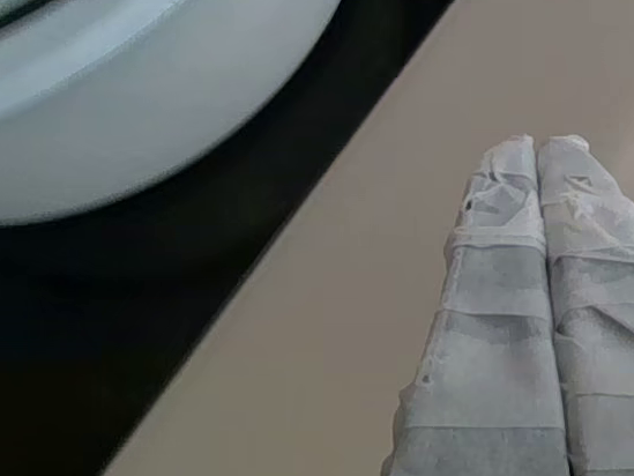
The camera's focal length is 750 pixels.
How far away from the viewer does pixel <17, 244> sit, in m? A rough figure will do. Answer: 0.36 m.
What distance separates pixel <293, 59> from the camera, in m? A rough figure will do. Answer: 0.33 m.
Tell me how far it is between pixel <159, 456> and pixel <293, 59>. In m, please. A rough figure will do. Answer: 0.17 m.
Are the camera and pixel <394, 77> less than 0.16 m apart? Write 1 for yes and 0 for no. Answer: 0
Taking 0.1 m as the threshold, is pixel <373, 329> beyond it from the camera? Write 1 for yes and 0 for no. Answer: 1
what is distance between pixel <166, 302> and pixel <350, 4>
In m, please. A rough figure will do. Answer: 0.16 m.
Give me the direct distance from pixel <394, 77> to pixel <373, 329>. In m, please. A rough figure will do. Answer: 0.11 m.
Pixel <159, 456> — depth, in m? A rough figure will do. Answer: 0.32 m.
